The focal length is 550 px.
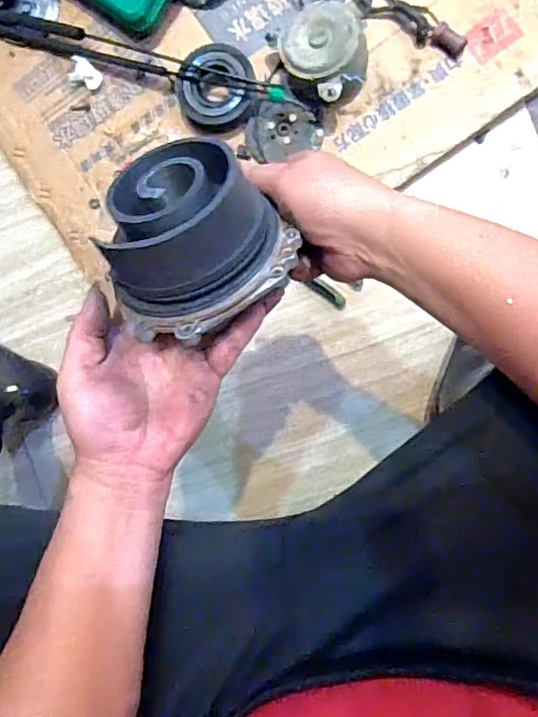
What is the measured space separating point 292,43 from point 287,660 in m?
0.65

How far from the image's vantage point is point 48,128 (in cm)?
76.9

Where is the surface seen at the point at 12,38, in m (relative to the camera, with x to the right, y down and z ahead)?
(-0.376, -0.469, 0.770)

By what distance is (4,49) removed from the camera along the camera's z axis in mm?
776

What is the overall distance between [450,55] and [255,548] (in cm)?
64.1

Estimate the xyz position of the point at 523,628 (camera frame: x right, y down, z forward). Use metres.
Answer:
(0.151, 0.159, 0.339)

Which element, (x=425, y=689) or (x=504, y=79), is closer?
(x=425, y=689)

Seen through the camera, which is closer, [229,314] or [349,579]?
[229,314]

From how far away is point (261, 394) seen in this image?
75.9 cm

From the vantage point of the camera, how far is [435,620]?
0.35 metres

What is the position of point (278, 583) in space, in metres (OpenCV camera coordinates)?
(0.006, 0.148, 0.373)

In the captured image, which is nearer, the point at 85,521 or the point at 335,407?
the point at 85,521

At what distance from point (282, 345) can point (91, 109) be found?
1.417 feet

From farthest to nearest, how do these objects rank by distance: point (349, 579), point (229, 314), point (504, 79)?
1. point (504, 79)
2. point (349, 579)
3. point (229, 314)

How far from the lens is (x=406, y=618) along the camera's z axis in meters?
0.35

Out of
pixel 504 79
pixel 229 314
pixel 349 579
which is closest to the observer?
pixel 229 314

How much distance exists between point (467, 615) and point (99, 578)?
22.3cm

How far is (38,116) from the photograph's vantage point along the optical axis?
2.526ft

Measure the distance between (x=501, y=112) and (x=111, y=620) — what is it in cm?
69.6

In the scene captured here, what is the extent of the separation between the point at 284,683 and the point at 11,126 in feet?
2.59

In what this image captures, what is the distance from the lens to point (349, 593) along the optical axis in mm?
363

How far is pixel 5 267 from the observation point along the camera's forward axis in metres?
0.81

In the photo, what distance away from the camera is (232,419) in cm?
75.9
